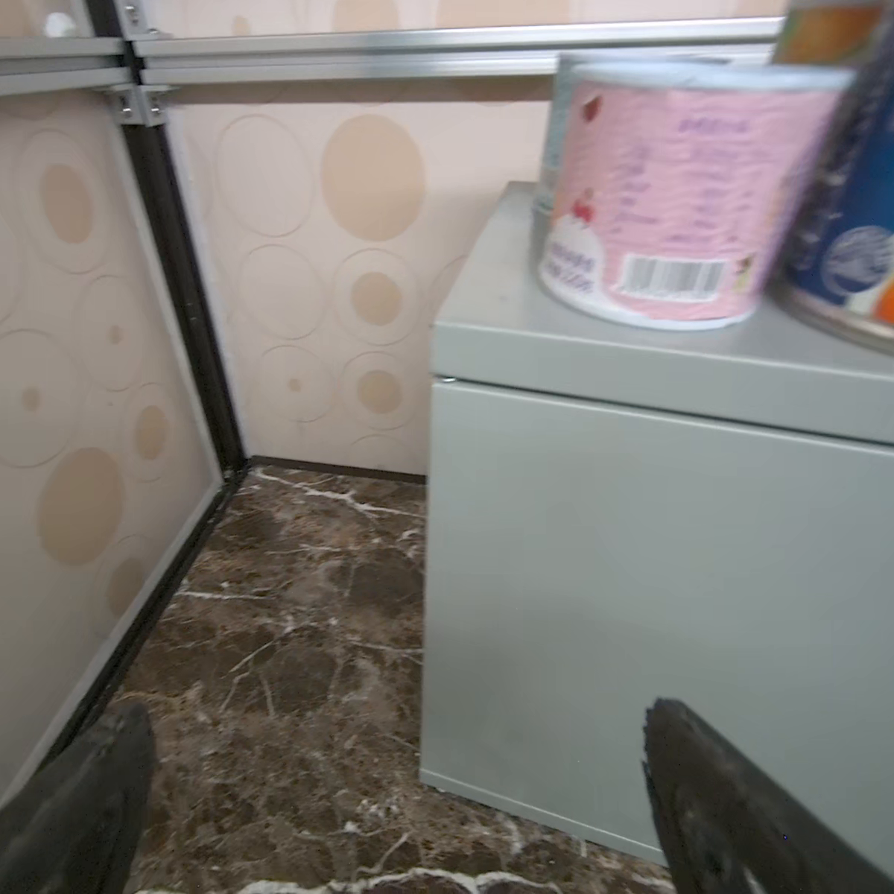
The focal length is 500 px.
Input: Shift the hand to face the white lid at (664, 76): how much over and up or down? I need it in inches.
Output: right 2.8, up 4.3
Input: Shift the hand to face the can at (689, 150): how much over and up or down? I need it in inches.
Output: right 3.1, up 3.7
Input: Is the marble leftward or rightward of the gripper?
Output: left
